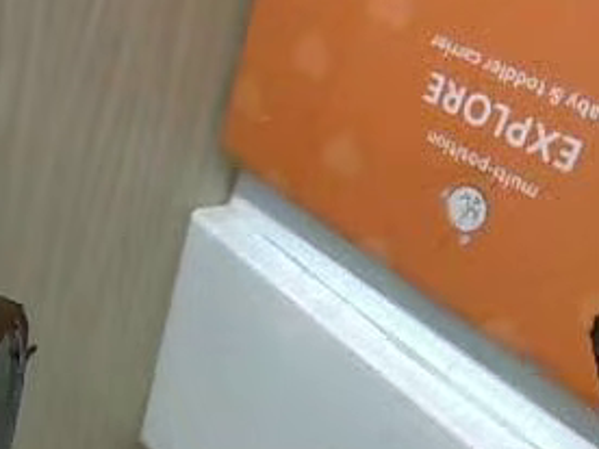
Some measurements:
sensor-to-orange box at <595, 163> distance: 27.2 cm
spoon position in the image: not in frame
